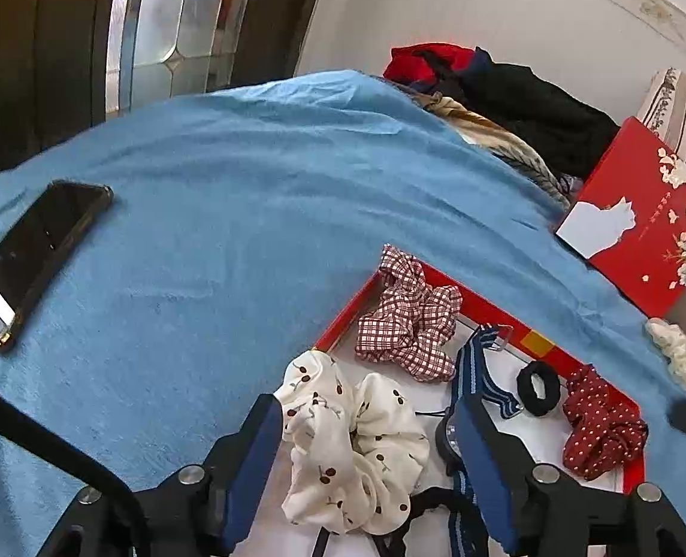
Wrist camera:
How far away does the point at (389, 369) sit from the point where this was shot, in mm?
220 mm.

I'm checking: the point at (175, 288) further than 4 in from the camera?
Yes.

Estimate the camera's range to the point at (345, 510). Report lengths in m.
0.127 m.

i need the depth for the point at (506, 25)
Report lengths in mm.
665 mm.

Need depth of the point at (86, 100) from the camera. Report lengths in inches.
20.7 in.

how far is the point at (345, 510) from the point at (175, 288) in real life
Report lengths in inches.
6.6 in.

